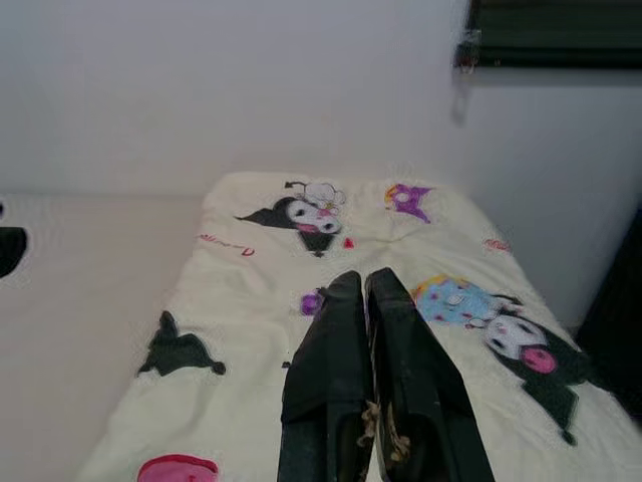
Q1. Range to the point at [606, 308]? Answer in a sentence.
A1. Its depth is about 107.5 centimeters.

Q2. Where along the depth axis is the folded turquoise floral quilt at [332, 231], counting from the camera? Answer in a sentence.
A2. This photo doesn't show any folded turquoise floral quilt.

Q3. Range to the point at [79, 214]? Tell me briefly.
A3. Maybe 92.6 centimeters.

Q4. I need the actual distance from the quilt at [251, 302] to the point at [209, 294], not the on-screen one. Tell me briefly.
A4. Straight line: 6.6 centimeters.

